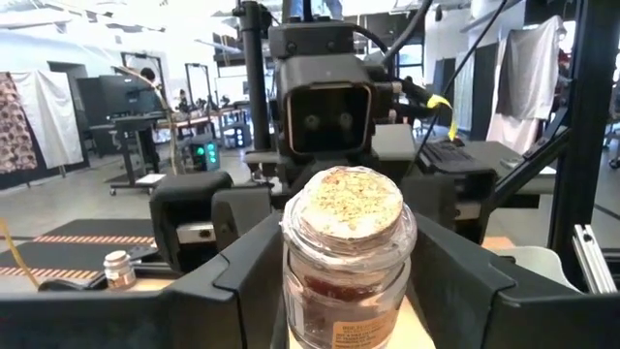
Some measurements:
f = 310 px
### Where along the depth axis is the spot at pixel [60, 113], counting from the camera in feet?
roughly 14.9 ft

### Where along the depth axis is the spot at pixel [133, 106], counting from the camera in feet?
roughly 14.1 ft

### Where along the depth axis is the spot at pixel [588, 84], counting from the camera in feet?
roughly 1.2 ft

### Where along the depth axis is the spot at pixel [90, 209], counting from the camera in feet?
roughly 12.0 ft

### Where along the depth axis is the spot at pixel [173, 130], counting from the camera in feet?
roughly 15.0 ft

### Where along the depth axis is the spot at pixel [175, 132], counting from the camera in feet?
roughly 15.8 ft

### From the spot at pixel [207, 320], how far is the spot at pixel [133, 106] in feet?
roughly 16.5 ft

